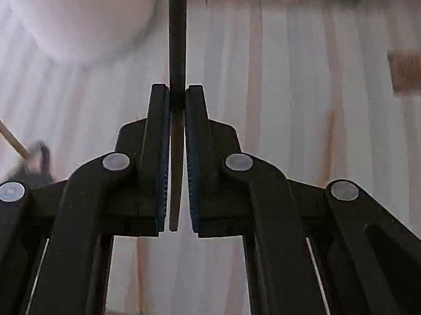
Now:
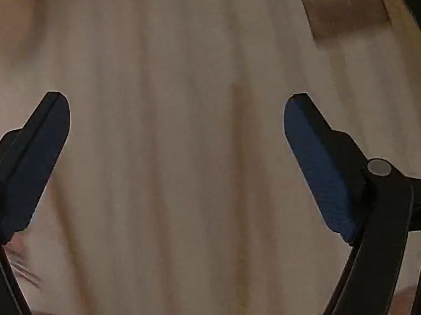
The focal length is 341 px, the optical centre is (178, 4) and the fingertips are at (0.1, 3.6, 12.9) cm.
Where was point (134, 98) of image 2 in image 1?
[245, 106]
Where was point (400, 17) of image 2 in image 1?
out of view
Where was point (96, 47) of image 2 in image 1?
[213, 55]
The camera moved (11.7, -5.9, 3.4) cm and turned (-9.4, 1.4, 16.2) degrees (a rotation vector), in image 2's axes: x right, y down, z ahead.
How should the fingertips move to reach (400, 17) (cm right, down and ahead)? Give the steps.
In image 1: out of view, so can't triangulate
Depth ≈ 27.0 cm
Right of the camera ≈ 20.8 cm
Down from the camera ≈ 1.2 cm
From the fingertips = (right, down, depth) - fingertips = (20.8, 1.2, 27.0) - (0.1, 3.6, 12.9) = (20.7, -2.4, 14.1) cm
Is that point where the fingertips would close? no
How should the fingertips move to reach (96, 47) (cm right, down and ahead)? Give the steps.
In image 1: (213, 55)
Lens distortion: small
Corrected for the turn = (213, 55) rotated by (9.4, -1.4, -16.2) degrees = (209, -11)
Parallax in x = 209 - 96 = 113 px
Pixels from centre = 209 - 178 = 31 px
Depth = (focal length * move right - pixels from centre * move ahead) / parallax = (341 * 11.7 - 31 * 3.4) / 113 = (3989.7 - 105.4) / 113 = 3884.3 / 113 = 34.4 cm
Right of the camera ≈ -8.5 cm
Down from the camera ≈ 4.4 cm
From the fingertips = (right, down, depth) - fingertips = (-8.5, 4.4, 34.4) - (0.1, 3.6, 12.9) = (-8.6, 0.8, 21.5) cm
Is that point where the fingertips would close? no
